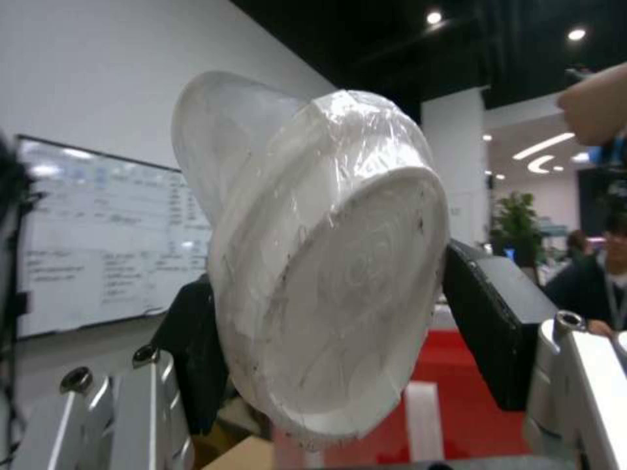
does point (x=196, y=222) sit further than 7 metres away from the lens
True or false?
False.
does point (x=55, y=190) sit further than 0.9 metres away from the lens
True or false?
True.
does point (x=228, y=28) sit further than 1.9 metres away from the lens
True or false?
True.
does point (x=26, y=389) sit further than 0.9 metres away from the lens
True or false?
True.
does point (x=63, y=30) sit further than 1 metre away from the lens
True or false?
True.
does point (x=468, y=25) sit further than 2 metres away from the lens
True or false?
True.
